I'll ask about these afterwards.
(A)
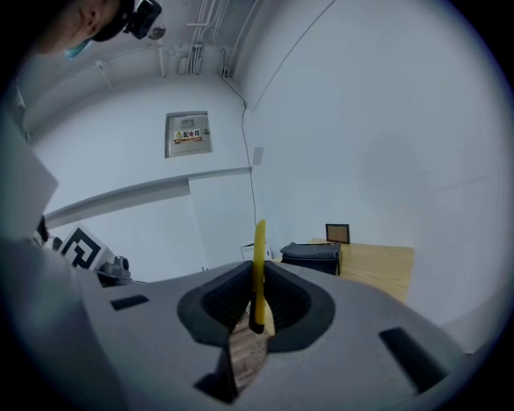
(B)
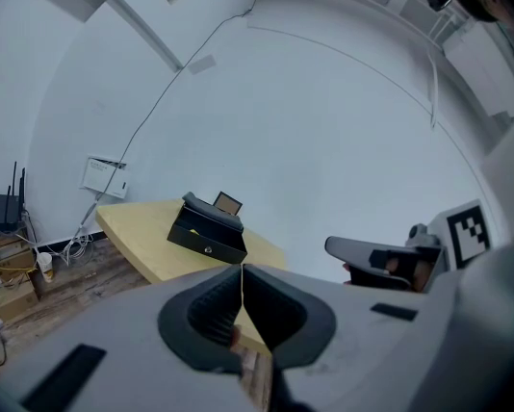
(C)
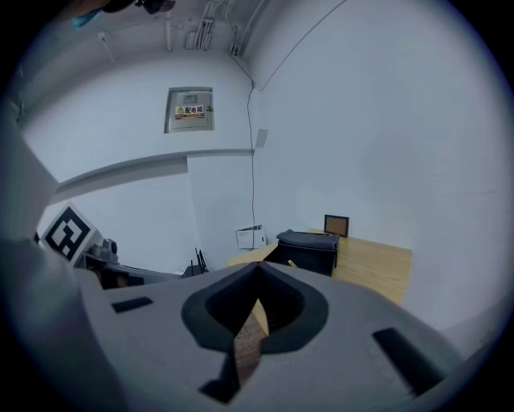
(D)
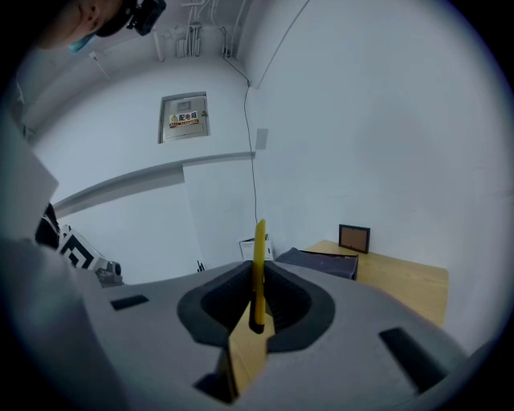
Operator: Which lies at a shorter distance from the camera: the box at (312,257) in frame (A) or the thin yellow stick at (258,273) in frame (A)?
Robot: the thin yellow stick
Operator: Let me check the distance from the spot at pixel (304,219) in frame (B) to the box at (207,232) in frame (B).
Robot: 52.0 cm
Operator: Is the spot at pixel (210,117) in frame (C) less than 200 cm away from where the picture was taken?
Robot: yes
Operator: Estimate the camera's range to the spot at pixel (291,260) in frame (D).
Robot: 37.7 cm
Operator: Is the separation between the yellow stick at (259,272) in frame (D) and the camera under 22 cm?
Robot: yes
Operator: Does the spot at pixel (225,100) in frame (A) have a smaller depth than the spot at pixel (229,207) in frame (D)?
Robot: no
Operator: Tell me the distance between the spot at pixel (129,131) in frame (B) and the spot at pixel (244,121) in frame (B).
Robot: 74.5 cm
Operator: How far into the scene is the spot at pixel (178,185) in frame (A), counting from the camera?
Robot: 107.8 cm
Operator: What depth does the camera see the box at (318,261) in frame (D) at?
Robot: 33.4 cm
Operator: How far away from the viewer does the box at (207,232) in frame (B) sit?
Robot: 50.3 cm
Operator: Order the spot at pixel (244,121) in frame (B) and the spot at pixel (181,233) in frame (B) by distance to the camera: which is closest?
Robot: the spot at pixel (181,233) in frame (B)
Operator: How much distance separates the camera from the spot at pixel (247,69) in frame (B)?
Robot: 71.4 cm
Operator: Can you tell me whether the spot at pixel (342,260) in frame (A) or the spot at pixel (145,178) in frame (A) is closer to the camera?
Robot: the spot at pixel (342,260) in frame (A)
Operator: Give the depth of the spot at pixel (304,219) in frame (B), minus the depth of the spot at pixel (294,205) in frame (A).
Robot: -13.9 cm
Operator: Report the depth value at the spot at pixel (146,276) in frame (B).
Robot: 24.1 cm
